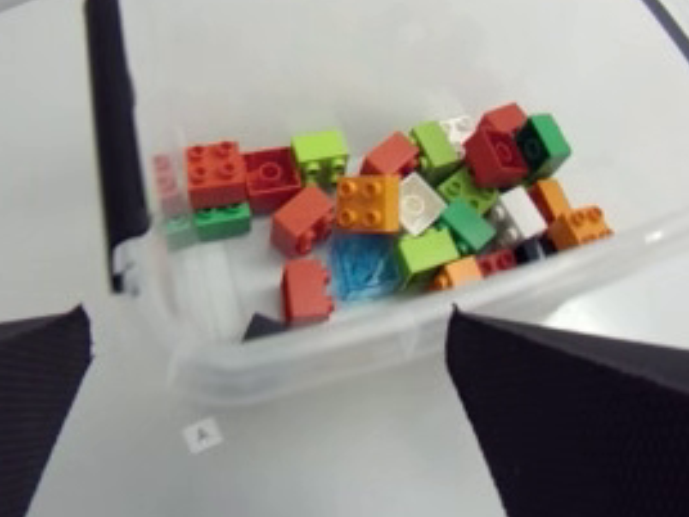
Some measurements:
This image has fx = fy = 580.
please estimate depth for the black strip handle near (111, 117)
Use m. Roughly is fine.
0.16 m.
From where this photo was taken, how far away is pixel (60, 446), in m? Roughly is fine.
0.28 m.
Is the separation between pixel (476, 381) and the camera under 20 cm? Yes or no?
Yes.
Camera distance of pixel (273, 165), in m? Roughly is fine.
0.34 m.
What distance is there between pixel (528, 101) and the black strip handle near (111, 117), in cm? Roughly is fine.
29 cm.
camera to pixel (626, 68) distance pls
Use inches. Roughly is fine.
11 in.
